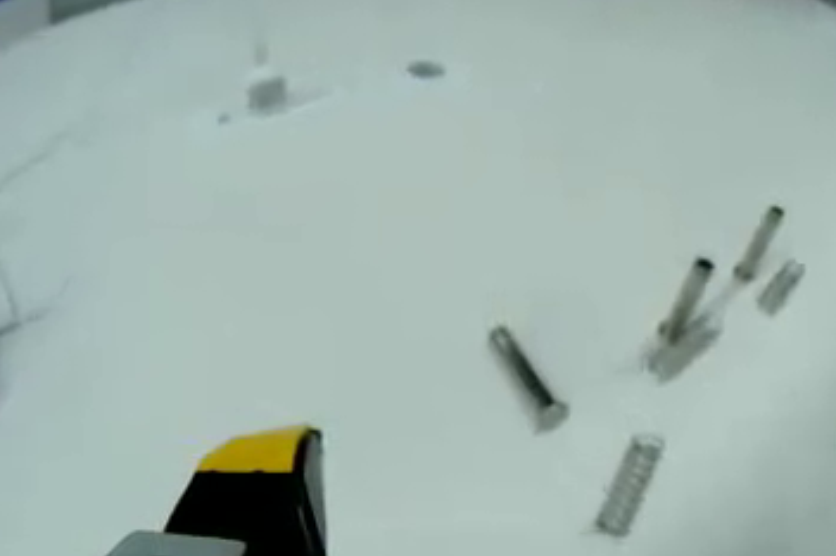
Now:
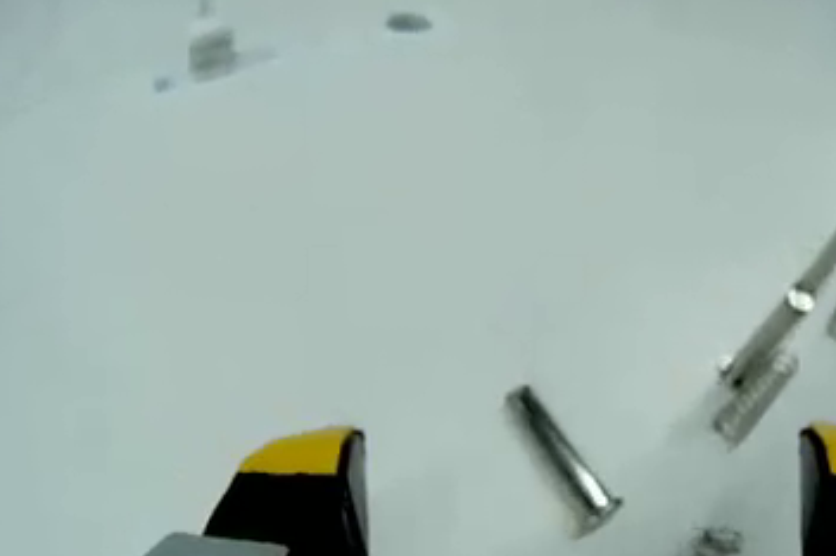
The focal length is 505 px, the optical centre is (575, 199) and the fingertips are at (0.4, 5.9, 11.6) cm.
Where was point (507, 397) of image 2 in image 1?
[489, 335]
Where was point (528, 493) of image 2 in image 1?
[500, 408]
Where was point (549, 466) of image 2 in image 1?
[519, 385]
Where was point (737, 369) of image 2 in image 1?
[671, 326]
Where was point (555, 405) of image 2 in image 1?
[526, 341]
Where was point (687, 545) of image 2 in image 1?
[620, 449]
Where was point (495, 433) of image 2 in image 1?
[481, 360]
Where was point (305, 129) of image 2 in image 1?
[344, 155]
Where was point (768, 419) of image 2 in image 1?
[697, 365]
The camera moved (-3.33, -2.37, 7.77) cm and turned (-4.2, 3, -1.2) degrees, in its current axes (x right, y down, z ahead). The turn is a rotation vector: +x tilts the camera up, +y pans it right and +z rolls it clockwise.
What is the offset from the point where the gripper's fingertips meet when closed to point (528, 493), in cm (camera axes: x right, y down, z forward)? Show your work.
In image 1: (500, 408)
Lens distortion: too large to triangulate
Depth by eye ≈ 15.6 cm
Right of the camera ≈ -1.7 cm
Down from the camera ≈ 10.4 cm
Offset = (right, down, depth) - fingertips = (-1.7, 10.4, 15.6) - (0.4, 5.9, 11.6) = (-2.1, 4.5, 4.0) cm
Between the fingers? no
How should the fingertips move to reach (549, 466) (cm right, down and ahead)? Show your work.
In image 1: (519, 385)
Lens distortion: too large to triangulate
Depth by eye ≈ 16.6 cm
Right of the camera ≈ -0.9 cm
Down from the camera ≈ 9.8 cm
Offset = (right, down, depth) - fingertips = (-0.9, 9.8, 16.6) - (0.4, 5.9, 11.6) = (-1.3, 3.9, 5.0) cm
Between the fingers? no
